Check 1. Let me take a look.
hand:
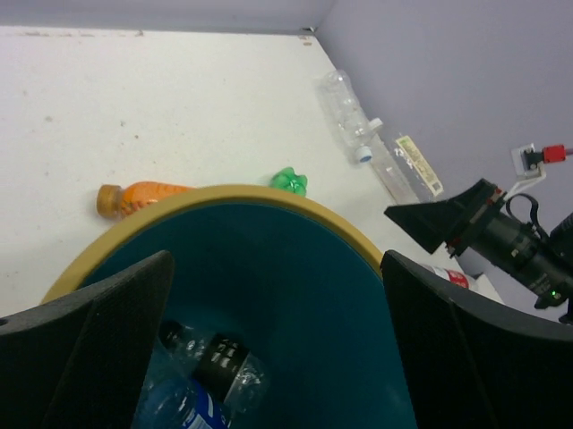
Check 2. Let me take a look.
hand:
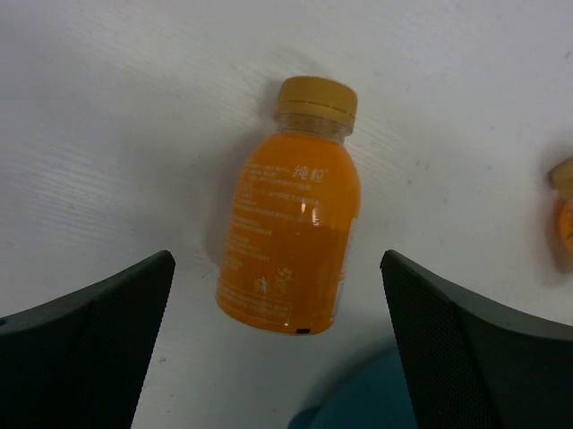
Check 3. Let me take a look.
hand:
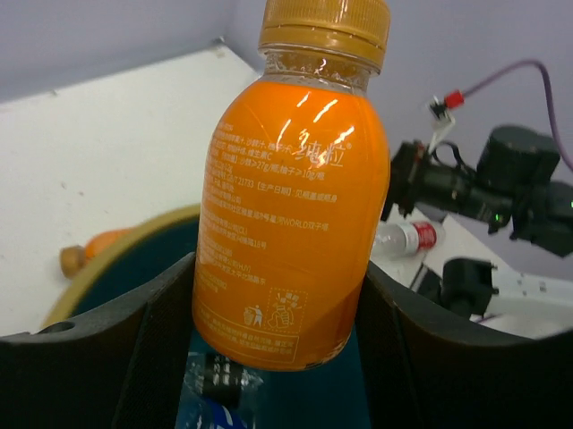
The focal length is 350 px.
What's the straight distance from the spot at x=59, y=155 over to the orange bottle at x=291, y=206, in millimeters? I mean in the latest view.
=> 574
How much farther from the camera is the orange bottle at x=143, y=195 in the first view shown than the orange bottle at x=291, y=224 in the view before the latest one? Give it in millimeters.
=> 265
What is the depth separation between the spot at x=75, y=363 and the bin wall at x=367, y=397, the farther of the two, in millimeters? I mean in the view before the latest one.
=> 149
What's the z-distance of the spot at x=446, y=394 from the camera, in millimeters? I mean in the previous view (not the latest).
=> 89
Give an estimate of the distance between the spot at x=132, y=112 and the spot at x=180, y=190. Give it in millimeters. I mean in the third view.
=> 192
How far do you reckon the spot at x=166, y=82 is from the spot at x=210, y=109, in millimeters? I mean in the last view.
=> 107
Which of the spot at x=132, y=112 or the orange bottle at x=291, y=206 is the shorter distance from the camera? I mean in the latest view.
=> orange bottle at x=291, y=206
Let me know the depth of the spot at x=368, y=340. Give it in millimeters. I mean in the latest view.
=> 105
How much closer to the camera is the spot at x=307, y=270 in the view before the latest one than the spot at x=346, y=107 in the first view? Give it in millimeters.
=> 604
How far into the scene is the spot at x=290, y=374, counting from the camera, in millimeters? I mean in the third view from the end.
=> 358
